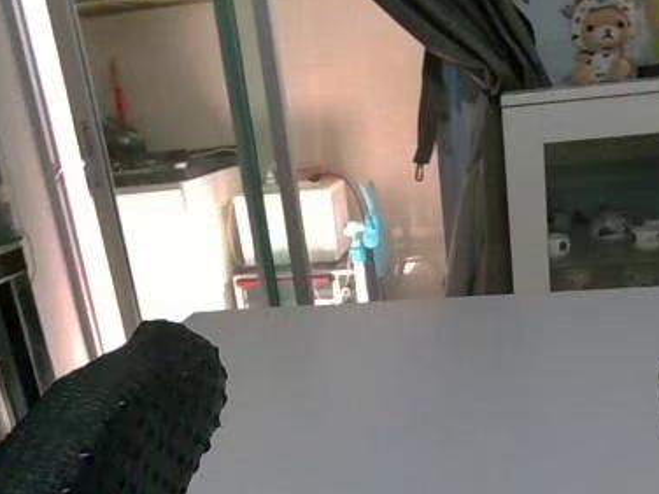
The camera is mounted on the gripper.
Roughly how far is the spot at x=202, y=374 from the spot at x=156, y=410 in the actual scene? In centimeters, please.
1.5 cm

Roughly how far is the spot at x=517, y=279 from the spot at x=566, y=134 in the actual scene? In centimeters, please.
23.9 cm

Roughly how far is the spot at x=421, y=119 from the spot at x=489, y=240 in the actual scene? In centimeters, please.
30.4 cm

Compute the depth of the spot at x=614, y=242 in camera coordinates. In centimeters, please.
110.3 cm

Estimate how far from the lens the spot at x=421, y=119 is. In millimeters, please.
1478 mm

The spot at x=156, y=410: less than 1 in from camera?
no

